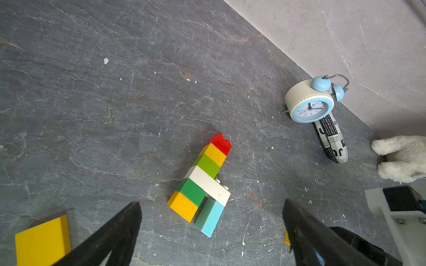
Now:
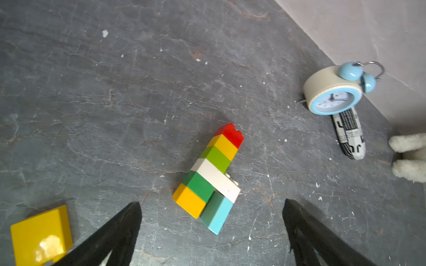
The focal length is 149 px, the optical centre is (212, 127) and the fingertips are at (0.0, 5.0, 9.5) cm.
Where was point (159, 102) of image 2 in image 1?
[153, 118]
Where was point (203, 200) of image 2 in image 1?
[196, 205]
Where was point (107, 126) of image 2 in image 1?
[106, 140]
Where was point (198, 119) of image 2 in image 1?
[190, 131]
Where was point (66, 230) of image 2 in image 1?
[66, 239]
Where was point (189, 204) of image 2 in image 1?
[182, 208]
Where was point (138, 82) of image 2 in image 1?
[135, 101]
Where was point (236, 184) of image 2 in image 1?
[226, 188]
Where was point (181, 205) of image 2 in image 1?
[175, 209]
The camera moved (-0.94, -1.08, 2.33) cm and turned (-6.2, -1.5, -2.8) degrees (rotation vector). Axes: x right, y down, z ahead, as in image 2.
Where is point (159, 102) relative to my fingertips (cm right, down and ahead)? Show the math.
Same point in image 1: (153, 118)
Lens distortion: small
Without the rotation = (153, 118) rotated by (6.2, 1.5, 2.8) degrees = (158, 99)
Disparity in y = 99 - 102 = -3 px, too small to triangulate
Depth by eye: about 21.0 cm
Right of the camera: about -7.5 cm
Down from the camera: about -3.2 cm
From the fingertips = (right, down, depth) - fingertips = (-7.5, -3.2, 21.0) - (0.0, 5.0, 9.5) = (-7.5, -8.2, 11.5) cm
Would the fingertips close on that exact spot? no
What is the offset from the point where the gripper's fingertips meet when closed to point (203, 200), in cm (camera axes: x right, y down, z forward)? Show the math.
Same point in image 1: (196, 205)
Lens distortion: small, but non-square pixels can throw off triangulation
Depth by eye: about 17.8 cm
Right of the camera: about -1.1 cm
Down from the camera: about 8.2 cm
From the fingertips = (right, down, depth) - fingertips = (-1.1, 8.2, 17.8) - (0.0, 5.0, 9.5) = (-1.1, 3.2, 8.3) cm
Would the fingertips close on that exact spot? no
